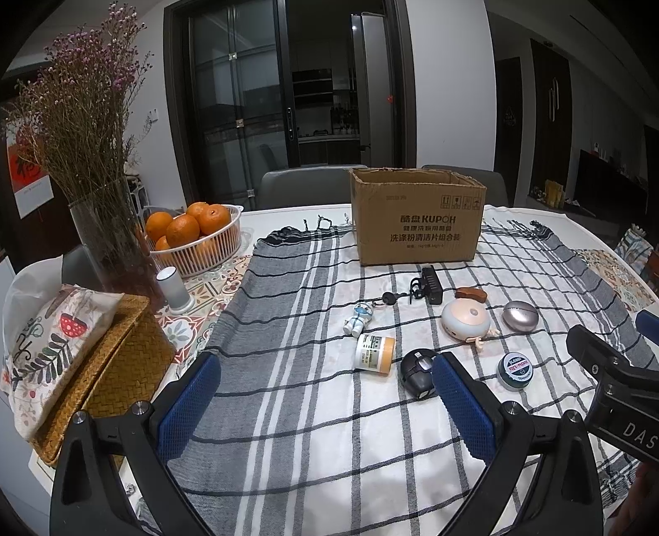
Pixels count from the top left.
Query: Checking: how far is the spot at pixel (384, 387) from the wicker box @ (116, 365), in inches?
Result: 11.8 inches
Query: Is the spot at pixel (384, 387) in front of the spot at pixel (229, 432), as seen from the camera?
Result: no
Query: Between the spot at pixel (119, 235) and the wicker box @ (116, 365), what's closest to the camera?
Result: the wicker box @ (116, 365)
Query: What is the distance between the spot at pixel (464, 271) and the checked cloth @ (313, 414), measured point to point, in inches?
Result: 14.2 inches
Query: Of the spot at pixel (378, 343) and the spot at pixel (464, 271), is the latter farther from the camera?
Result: yes
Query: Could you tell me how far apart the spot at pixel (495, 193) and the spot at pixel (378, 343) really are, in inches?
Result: 33.0 inches
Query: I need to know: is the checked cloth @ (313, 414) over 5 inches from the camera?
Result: yes
